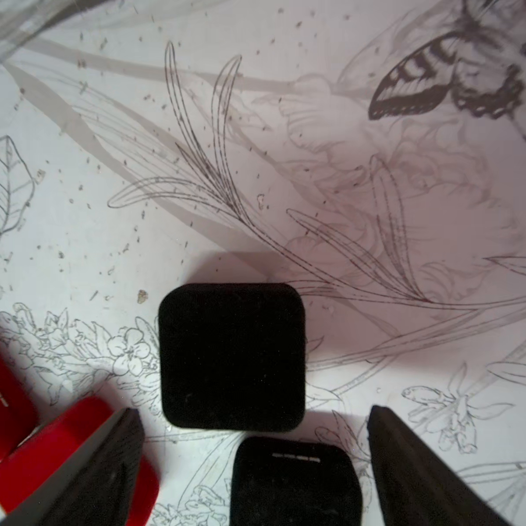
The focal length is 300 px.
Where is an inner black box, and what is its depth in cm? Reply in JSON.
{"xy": [295, 483], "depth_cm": 12.1}
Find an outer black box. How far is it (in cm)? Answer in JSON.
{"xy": [231, 356], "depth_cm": 11.8}
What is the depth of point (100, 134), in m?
0.136
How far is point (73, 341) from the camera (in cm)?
14.5
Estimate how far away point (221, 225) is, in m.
0.135
